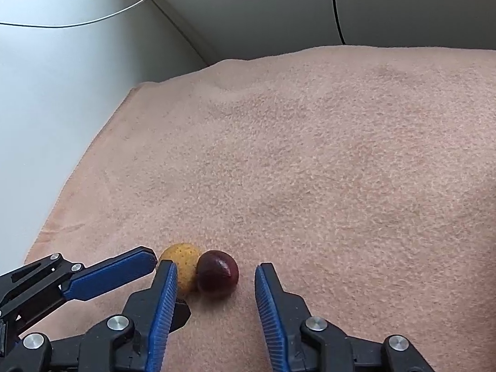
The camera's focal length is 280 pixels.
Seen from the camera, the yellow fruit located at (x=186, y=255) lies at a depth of 15.0cm.
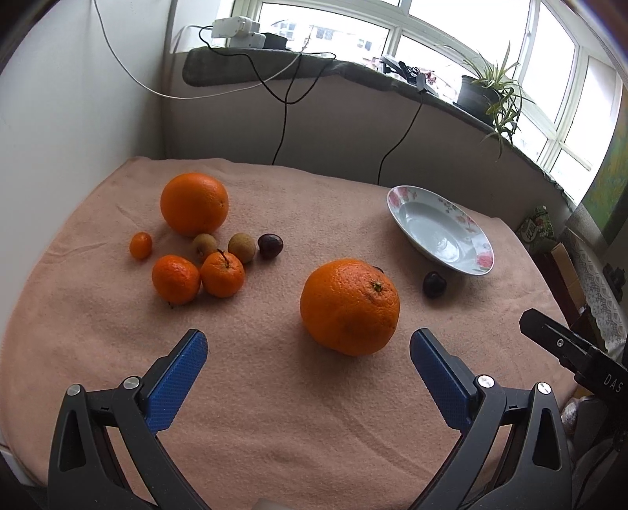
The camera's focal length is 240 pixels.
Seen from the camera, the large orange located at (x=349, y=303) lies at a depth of 14.6cm.
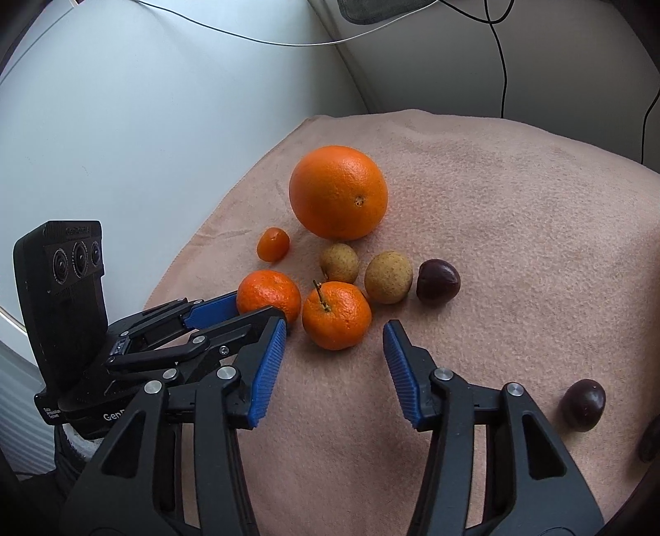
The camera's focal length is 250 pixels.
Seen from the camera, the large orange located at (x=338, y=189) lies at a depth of 13.9cm.
